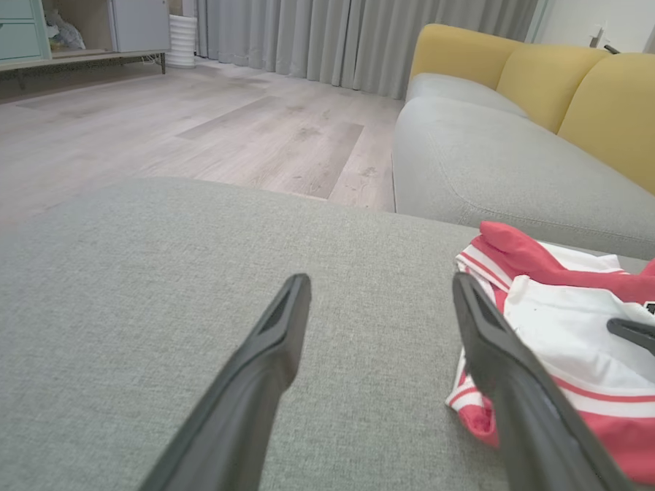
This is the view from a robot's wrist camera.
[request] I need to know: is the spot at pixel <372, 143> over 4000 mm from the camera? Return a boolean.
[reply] false
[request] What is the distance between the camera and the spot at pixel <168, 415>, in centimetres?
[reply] About 17.5 cm from the camera.
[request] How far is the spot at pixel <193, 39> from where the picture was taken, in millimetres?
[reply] I'd estimate 2907 mm.
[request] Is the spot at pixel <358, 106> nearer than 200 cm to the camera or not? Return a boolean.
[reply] false
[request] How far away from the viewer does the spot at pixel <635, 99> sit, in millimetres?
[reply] About 955 mm from the camera.
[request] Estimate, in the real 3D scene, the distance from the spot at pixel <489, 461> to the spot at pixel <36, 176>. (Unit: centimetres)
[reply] It comes to 141.6 cm.
